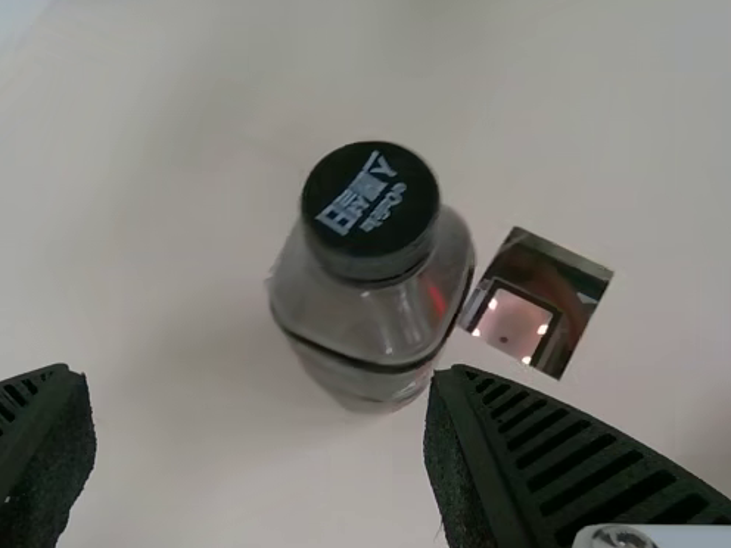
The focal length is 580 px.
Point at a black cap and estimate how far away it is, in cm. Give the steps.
Position in the image: (372, 201)
Edges: (370, 142), (370, 280)
Apparent span = 280 − 142 = 138 px
Physical span ≈ 3.8 cm
Depth = focal length × physical span / apparent span = 580 × 3.8 / 138 = 16.0 cm
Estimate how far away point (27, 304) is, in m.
0.348
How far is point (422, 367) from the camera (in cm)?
19.4
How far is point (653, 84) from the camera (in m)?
0.341
